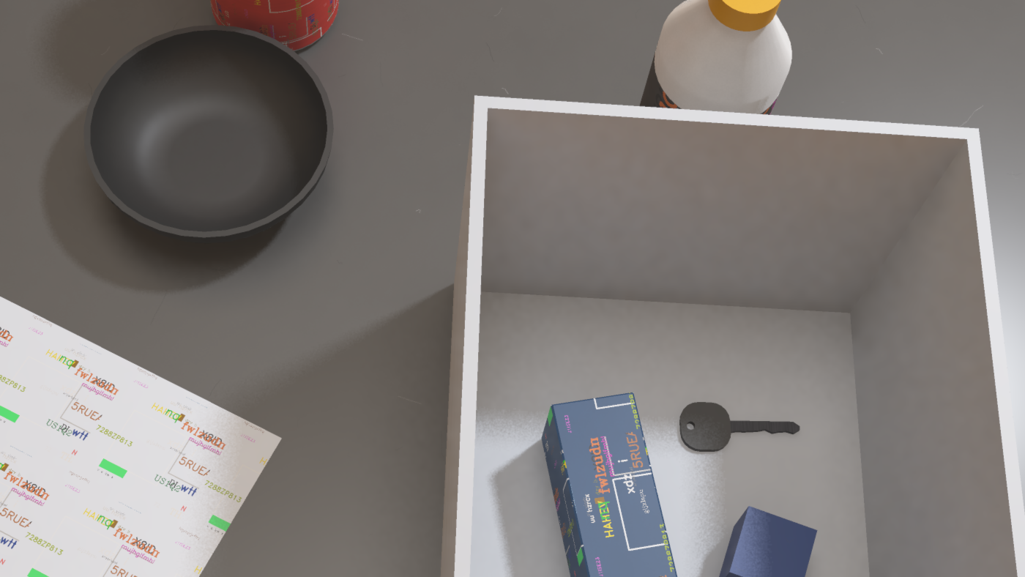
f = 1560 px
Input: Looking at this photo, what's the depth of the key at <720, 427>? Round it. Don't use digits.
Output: seventy-three centimetres
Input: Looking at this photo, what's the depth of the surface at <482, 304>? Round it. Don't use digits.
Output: seventy-five centimetres
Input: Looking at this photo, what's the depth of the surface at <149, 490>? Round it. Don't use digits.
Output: seventy centimetres
